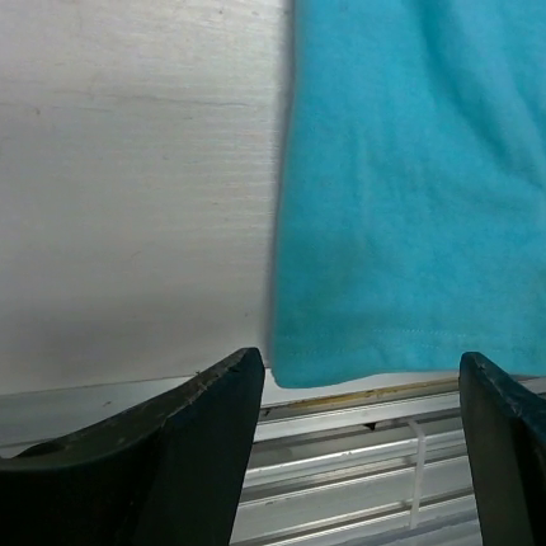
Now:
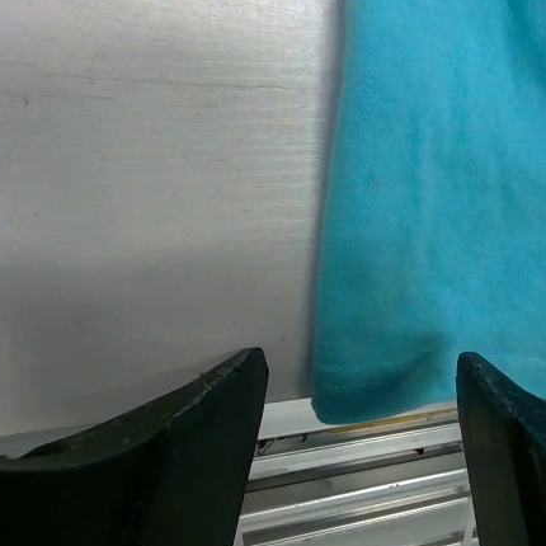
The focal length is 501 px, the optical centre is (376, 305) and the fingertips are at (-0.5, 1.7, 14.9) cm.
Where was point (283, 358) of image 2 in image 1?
[247, 333]
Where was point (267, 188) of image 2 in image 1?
[233, 186]
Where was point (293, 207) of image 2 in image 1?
[255, 202]
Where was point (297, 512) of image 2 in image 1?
[260, 476]
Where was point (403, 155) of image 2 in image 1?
[344, 160]
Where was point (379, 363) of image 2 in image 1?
[330, 338]
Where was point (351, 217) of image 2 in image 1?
[302, 211]
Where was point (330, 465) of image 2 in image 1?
[290, 436]
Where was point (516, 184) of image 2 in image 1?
[439, 186]
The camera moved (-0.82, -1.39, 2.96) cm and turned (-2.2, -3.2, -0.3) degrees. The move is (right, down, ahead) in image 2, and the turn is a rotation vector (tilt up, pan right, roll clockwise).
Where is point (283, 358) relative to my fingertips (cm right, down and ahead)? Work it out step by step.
In image 1: (247, 333)
Lens distortion: small
Corrected for the turn = (247, 333) rotated by (2.2, 3.2, 0.3) degrees = (277, 313)
Parallax in y = 313 - 358 = -45 px
Pixels from centre = 313 - 305 = 8 px
Depth = (focal length * move down - pixels from centre * move ahead) / parallax = (501 * (-1.39) - 8 * 2.96) / (-45) = (-696.39 - 23.68) / (-45) = -720.07 / (-45) = 16.0 cm
Right of the camera = (x - centre x) * depth / focal length = (283 - 376) * 16.0 / 501 = -3.0 cm
Down from the camera = (y - centre y) * depth / focal length = (358 - 305) * 16.0 / 501 = 1.7 cm
Offset = (right, down, depth) - fingertips = (-3.0, 1.7, 16.0) - (-0.5, 1.7, 14.9) = (-2.5, 0.0, 1.1) cm
Between the fingers? maybe
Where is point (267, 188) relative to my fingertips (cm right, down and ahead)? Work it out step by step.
In image 1: (233, 186)
Lens distortion: small
Corrected for the turn = (233, 186) rotated by (2.2, 3.2, 0.3) degrees = (262, 167)
Parallax in y = 167 - 188 = -21 px
Pixels from centre = 167 - 305 = -138 px
Depth = (focal length * move down - pixels from centre * move ahead) / parallax = (501 * (-1.39) - (-138) * 2.96) / (-21) = (-696.39 - (-408.48)) / (-21) = -287.91 / (-21) = 13.7 cm
Right of the camera = (x - centre x) * depth / focal length = (267 - 376) * 13.7 / 501 = -3.0 cm
Down from the camera = (y - centre y) * depth / focal length = (188 - 305) * 13.7 / 501 = -3.2 cm
Offset = (right, down, depth) - fingertips = (-3.0, -3.2, 13.7) - (-0.5, 1.7, 14.9) = (-2.5, -4.9, -1.2) cm
Between the fingers? no
